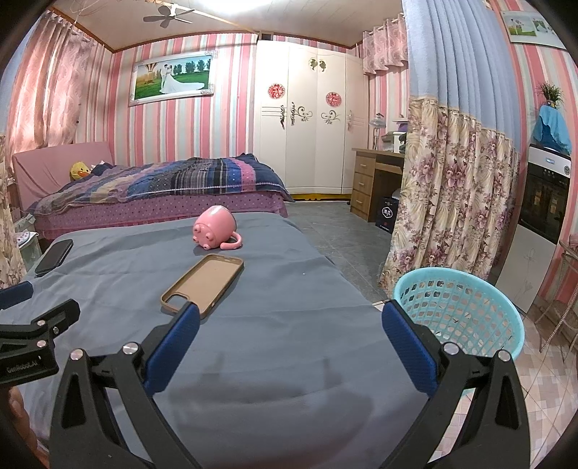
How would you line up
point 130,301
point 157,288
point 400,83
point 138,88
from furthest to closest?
point 138,88, point 400,83, point 157,288, point 130,301

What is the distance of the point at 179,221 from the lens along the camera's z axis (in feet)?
1.76

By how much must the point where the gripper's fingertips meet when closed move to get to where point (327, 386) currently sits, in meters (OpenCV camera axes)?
(0.036, 0.108, 0.048)

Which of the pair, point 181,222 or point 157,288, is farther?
point 181,222

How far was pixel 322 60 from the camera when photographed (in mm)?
2219

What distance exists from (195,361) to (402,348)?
7.98 inches

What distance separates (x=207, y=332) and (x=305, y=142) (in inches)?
107.43

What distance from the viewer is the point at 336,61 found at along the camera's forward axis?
226.2 centimetres

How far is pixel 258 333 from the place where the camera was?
23.9 centimetres

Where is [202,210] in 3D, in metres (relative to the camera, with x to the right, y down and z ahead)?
(-0.522, -0.158, 1.262)

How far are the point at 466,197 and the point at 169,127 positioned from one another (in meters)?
3.41

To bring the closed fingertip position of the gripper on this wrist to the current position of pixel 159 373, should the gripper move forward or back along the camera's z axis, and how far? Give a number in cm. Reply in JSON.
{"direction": "back", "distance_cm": 6.8}

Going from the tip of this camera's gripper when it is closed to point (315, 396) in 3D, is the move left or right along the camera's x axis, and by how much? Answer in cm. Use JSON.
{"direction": "right", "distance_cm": 2.3}

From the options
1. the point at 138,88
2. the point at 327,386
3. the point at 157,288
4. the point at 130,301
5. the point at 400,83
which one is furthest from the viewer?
the point at 138,88

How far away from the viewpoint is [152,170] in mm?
1721

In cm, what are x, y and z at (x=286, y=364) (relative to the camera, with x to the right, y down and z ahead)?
(-0.3, 13.1, 20.2)

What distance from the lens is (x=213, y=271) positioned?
1.139ft

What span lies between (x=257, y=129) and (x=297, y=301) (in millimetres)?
2548

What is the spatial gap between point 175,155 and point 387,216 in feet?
9.48

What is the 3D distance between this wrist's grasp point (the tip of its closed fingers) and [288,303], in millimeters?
171

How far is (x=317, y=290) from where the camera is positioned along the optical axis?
0.32 metres

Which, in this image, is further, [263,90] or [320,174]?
[320,174]

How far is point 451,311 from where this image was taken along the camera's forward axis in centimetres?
35.4

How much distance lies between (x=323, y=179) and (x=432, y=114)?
2.26 meters

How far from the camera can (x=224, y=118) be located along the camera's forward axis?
277.1 centimetres

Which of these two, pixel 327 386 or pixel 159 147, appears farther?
pixel 159 147

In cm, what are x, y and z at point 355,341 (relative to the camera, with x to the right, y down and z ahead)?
(7.6, 12.1, 23.0)
